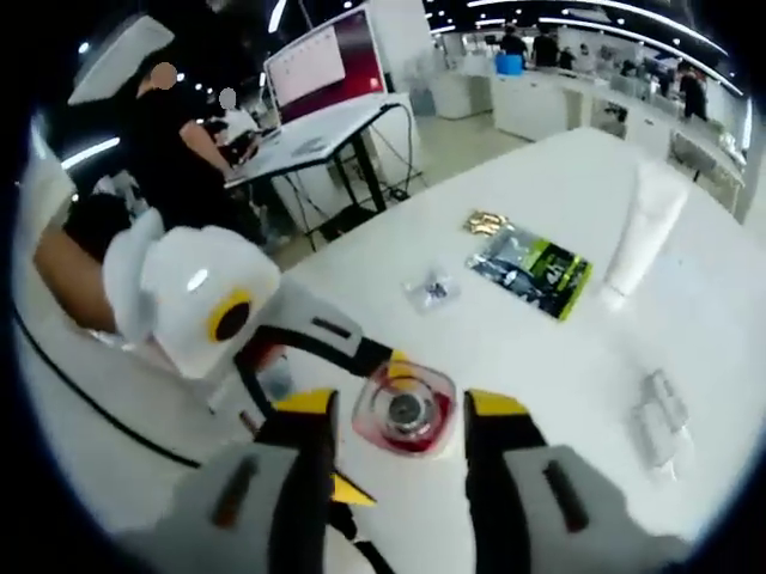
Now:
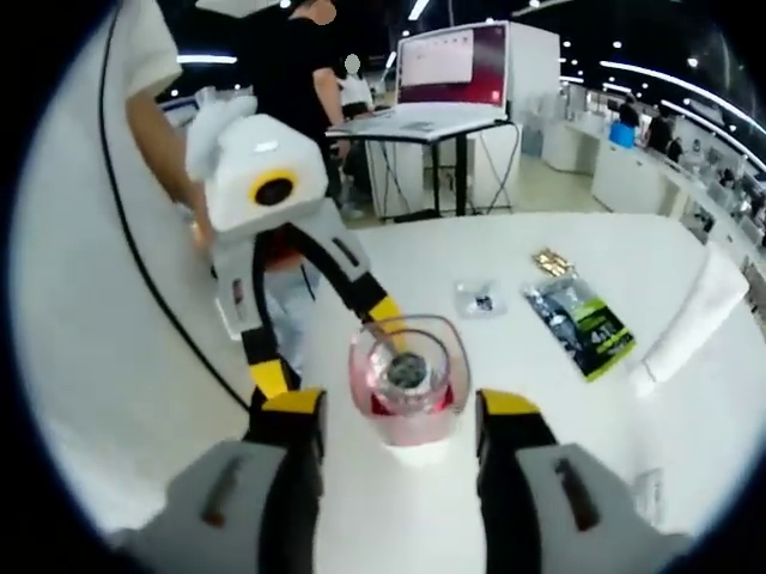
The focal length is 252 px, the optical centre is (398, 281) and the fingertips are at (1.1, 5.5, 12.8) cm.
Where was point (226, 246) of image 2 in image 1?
[212, 387]
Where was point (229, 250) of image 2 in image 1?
[217, 389]
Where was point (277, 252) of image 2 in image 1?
[257, 354]
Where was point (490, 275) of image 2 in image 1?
[432, 261]
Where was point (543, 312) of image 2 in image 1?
[495, 276]
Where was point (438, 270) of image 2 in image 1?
[383, 278]
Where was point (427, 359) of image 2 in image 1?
[417, 396]
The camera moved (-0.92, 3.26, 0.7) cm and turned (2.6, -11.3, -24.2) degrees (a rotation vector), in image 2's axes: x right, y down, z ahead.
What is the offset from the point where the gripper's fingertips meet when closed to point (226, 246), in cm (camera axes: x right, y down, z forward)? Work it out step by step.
Same point in image 1: (212, 387)
Lens distortion: too large to triangulate
Estimated depth ≈ 13.3 cm
Right of the camera ≈ -11.0 cm
Down from the camera ≈ -2.2 cm
From the fingertips = (right, down, depth) − fingertips = (-11.0, -2.2, 13.3) − (1.1, 5.5, 12.8) = (-12.1, -7.7, 0.5) cm
Between the fingers? no
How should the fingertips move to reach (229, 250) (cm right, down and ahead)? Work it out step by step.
Same point in image 1: (217, 389)
Lens distortion: too large to triangulate
Estimated depth ≈ 13.4 cm
Right of the camera ≈ -10.9 cm
Down from the camera ≈ -2.0 cm
From the fingertips = (right, down, depth) − fingertips = (-10.9, -2.0, 13.4) − (1.1, 5.5, 12.8) = (-12.0, -7.5, 0.6) cm
Between the fingers? no
